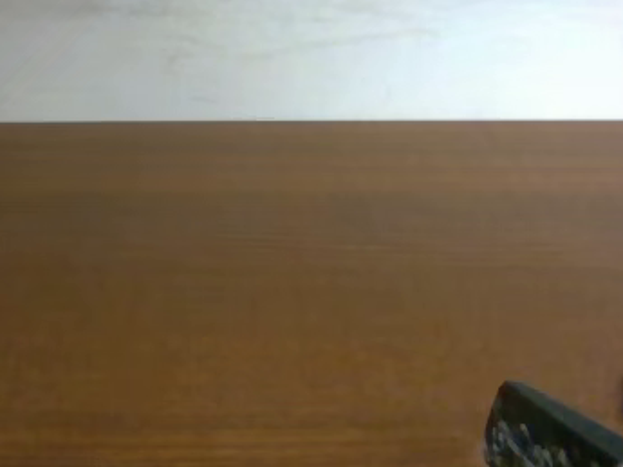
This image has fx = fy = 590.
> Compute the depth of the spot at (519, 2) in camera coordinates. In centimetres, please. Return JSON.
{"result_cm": 57.8}
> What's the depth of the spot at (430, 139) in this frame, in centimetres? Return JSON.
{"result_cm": 60.0}
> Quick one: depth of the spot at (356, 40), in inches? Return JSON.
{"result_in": 22.8}
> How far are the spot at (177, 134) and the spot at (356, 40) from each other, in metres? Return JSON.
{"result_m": 0.200}
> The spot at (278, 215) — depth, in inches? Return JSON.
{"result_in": 18.4}
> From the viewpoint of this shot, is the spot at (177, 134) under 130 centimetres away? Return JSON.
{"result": true}
